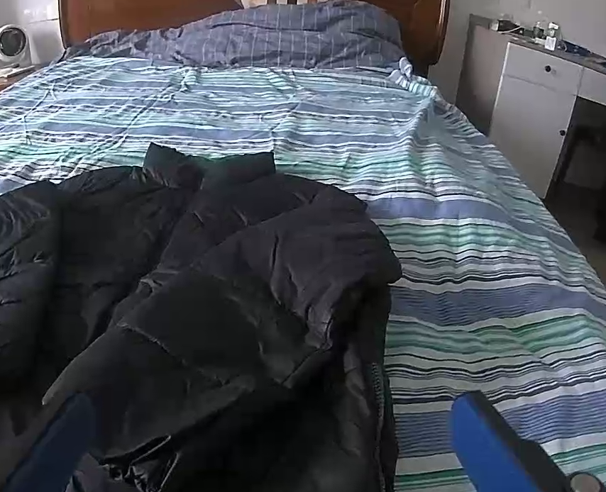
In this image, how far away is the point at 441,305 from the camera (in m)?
0.522

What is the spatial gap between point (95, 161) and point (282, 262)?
53.2cm

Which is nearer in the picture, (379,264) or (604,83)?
(379,264)

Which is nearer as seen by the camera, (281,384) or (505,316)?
(281,384)

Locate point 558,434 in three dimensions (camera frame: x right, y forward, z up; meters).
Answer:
(0.247, 0.337, -0.174)

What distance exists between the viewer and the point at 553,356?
44.6 centimetres

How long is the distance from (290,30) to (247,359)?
5.083 feet

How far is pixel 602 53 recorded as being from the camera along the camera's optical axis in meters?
1.899

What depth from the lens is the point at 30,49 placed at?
1912 millimetres

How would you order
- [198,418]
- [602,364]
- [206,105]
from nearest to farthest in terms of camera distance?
[198,418] < [602,364] < [206,105]

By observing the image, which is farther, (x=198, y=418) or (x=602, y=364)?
(x=602, y=364)

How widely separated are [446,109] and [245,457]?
4.187ft

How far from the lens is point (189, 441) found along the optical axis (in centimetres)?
25.4

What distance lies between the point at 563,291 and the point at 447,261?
0.190 m

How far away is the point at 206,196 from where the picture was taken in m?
0.639

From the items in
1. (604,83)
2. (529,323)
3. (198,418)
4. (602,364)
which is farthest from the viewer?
(604,83)

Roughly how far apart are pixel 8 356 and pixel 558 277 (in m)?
0.708

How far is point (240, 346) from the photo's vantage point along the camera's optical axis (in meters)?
0.334

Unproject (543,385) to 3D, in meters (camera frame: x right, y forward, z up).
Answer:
(0.262, 0.402, -0.146)

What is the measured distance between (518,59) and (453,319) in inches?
61.59

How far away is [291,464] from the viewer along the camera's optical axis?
280 mm

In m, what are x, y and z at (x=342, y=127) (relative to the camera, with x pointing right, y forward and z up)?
(0.096, 1.020, 0.282)

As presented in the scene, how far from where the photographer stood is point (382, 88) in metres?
1.363
